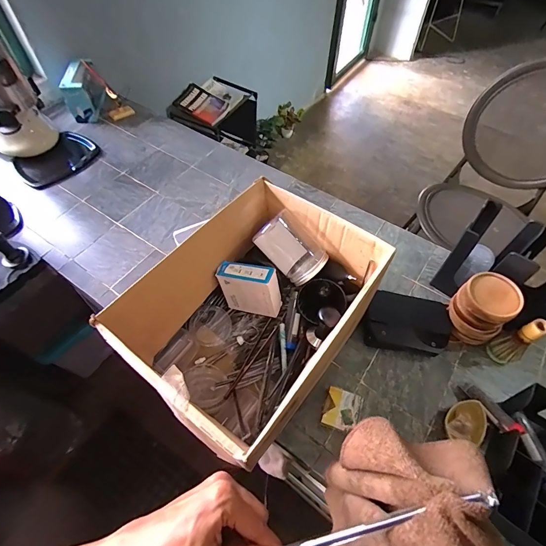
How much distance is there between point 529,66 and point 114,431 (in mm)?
2228

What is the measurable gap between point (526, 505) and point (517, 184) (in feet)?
3.916

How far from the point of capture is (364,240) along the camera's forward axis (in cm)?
59.1

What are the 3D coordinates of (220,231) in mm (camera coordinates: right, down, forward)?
(-99, -79, 625)

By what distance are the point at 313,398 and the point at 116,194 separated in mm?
829

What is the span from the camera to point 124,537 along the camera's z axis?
299 mm

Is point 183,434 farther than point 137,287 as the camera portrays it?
Yes

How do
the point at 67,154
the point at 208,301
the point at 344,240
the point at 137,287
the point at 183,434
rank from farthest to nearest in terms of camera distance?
the point at 183,434, the point at 67,154, the point at 208,301, the point at 344,240, the point at 137,287

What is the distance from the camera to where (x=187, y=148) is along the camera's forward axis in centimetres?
113.9

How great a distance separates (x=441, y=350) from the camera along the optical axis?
699 mm

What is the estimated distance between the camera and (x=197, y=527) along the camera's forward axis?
0.944ft

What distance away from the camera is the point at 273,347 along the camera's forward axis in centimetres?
67.6

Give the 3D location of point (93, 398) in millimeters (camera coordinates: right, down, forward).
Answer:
(-830, 577, 1535)

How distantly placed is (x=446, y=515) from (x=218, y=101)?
196.6 cm

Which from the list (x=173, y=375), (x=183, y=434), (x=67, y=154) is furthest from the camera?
(x=183, y=434)

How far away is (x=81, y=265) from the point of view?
0.868 m

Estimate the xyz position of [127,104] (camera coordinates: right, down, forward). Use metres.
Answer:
(-0.561, -0.651, 1.294)

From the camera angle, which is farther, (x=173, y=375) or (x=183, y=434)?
(x=183, y=434)

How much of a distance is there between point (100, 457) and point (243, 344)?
1356 millimetres

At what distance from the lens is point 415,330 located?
0.722 m

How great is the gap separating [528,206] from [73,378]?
6.694 ft

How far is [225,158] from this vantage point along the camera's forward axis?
3.630ft

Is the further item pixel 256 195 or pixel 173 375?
pixel 256 195
